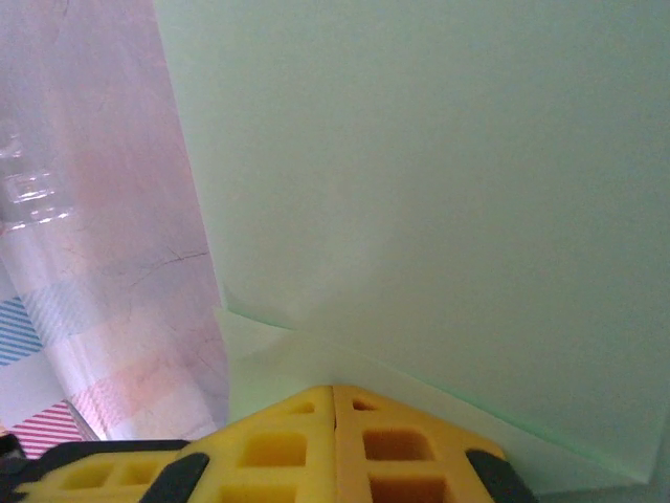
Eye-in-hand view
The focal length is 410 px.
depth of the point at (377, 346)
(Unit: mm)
I'd estimate 78 mm.

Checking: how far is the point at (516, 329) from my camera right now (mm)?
I'd estimate 57 mm.

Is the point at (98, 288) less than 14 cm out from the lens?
no

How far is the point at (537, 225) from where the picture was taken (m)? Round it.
Around 0.05 m.

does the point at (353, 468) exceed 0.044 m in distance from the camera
yes

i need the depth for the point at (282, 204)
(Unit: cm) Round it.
Its depth is about 8 cm.

